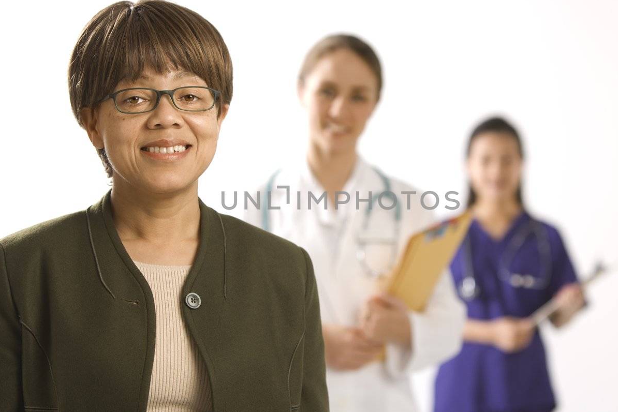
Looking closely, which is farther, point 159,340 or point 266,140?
point 266,140

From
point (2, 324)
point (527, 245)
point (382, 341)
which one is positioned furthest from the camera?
point (527, 245)

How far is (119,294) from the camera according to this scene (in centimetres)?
105

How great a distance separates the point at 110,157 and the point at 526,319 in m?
1.94

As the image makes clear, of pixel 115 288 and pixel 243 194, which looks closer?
pixel 115 288

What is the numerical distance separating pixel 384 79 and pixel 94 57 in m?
1.73

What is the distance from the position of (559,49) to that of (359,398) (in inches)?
56.8

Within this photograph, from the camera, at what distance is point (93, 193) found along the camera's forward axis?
2.70 metres

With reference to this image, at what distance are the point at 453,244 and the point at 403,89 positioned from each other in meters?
0.57

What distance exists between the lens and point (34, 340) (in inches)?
40.0

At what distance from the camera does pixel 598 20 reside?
112 inches

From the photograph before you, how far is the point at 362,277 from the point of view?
2324 mm

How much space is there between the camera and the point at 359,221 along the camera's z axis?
92.5 inches

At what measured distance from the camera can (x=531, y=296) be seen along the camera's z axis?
8.84ft

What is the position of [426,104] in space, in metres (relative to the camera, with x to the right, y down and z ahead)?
(0.40, -0.35, 2.72)

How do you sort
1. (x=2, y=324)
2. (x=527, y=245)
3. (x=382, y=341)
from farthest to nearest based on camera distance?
(x=527, y=245) > (x=382, y=341) > (x=2, y=324)

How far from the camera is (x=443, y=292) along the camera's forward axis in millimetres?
2396

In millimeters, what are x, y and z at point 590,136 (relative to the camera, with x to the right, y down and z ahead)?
(1014, -249, 2851)

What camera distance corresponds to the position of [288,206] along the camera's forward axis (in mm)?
2377

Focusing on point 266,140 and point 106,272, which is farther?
point 266,140

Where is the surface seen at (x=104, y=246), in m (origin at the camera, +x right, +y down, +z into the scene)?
(-0.27, 0.05, 1.08)

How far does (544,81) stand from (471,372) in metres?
1.06

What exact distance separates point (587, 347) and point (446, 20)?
1256 mm
